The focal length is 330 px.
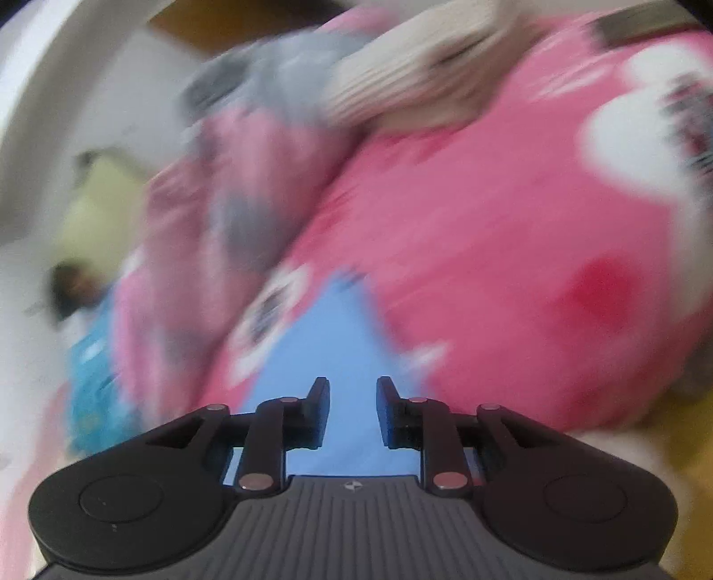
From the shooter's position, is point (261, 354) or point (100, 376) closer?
point (261, 354)

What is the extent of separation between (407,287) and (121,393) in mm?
808

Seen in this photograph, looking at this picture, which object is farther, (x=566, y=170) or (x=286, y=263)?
(x=286, y=263)

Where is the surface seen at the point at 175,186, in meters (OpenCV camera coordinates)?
(-0.396, -0.265, 0.633)

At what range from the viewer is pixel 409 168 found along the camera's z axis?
389 mm

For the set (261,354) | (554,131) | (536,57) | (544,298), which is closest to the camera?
(544,298)

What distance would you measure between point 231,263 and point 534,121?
53.7 centimetres

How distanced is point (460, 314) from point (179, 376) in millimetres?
652

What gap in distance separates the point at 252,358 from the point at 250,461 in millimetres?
474

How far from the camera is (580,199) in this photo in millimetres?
168

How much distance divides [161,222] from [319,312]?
0.492 meters

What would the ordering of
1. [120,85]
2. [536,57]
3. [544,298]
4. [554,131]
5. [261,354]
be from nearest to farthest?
[544,298] < [554,131] < [536,57] < [261,354] < [120,85]

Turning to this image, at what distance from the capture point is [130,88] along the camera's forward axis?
1.732m

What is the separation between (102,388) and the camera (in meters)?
0.707

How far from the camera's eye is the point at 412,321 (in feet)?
0.811

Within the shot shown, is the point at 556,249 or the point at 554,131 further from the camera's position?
the point at 554,131

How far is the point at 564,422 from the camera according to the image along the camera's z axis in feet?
0.460

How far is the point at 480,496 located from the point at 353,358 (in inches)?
8.60

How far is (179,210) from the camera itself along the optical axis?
644mm

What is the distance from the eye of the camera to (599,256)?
0.489 ft

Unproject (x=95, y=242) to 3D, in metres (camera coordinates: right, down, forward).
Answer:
(-1.805, -0.443, 1.781)

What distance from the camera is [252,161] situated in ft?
1.806

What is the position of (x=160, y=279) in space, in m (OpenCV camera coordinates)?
(-0.406, -0.055, 0.617)
